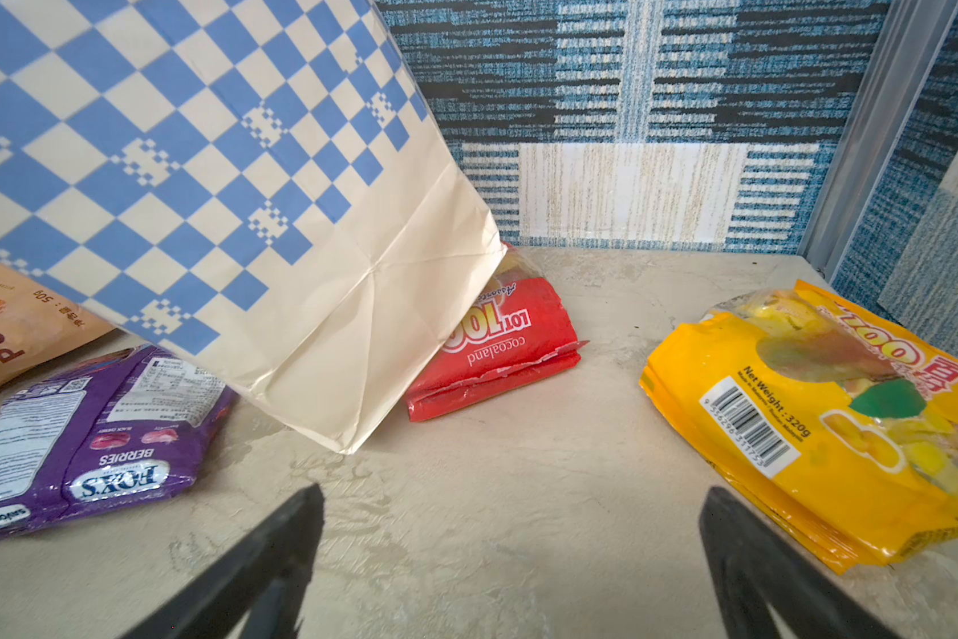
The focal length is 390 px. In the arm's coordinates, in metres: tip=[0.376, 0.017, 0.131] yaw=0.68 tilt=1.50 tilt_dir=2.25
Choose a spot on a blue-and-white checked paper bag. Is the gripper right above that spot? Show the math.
Blue-and-white checked paper bag: pixel (215, 174)
Going straight down, the gripper lands: below the picture
Gap right in the picture ≈ -0.114 m
Gap up in the picture ≈ 0.100 m
Picture right, in the arm's axes = (cos(yaw), sin(yaw)) = (cos(0.68), sin(0.68)) = (0.778, 0.629)
Picture up, in the arm's axes = (-sin(yaw), cos(yaw)) = (-0.629, 0.778)
Move = gap right × picture right + gap up × picture up = -0.114 × (0.778, 0.629) + 0.100 × (-0.629, 0.778) = (-0.152, 0.006) m
New position = tip + move = (0.376, 0.017) + (-0.152, 0.006) = (0.224, 0.023) m
Distance to move = √((-0.152)² + 0.006²) = 0.152 m
Lined up (within 0.02 m)? 0.152 ≥ 0.02, so no
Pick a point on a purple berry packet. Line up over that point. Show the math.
Purple berry packet: pixel (97, 440)
Going straight down, the gripper lands: below the picture
Gap right in the picture ≈ -0.235 m
Gap up in the picture ≈ 0.095 m
Picture right, in the arm's axes = (cos(yaw), sin(yaw)) = (cos(0.68), sin(0.68)) = (0.778, 0.629)
Picture up, in the arm's axes = (-sin(yaw), cos(yaw)) = (-0.629, 0.778)
Move = gap right × picture right + gap up × picture up = -0.235 × (0.778, 0.629) + 0.095 × (-0.629, 0.778) = (-0.243, -0.074) m
New position = tip + move = (0.376, 0.017) + (-0.243, -0.074) = (0.133, -0.057) m
Distance to move = √((-0.243)² + (-0.074)²) = 0.254 m
Lined up before the move (within 0.02 m)? 0.254 ≥ 0.02, so no
